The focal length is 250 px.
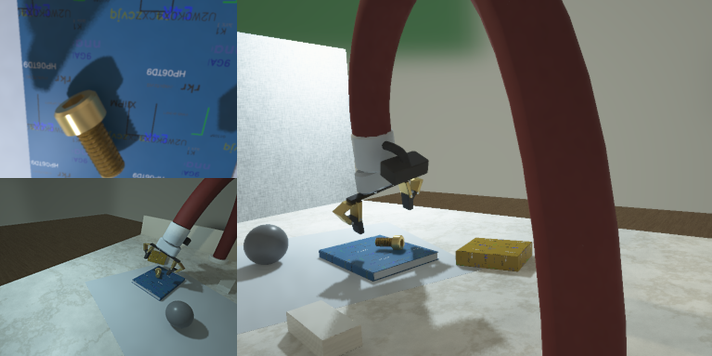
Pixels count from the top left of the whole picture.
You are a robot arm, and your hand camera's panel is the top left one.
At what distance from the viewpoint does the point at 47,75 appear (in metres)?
0.137

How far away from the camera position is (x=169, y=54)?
132 millimetres

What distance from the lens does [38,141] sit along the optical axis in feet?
0.499

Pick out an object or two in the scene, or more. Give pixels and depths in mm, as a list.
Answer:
- bolt (93,137): 128 mm
- book (152,91): 139 mm

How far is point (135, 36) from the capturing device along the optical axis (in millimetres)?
130

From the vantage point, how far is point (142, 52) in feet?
0.434

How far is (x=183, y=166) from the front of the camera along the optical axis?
154 mm

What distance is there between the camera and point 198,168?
15.4 centimetres
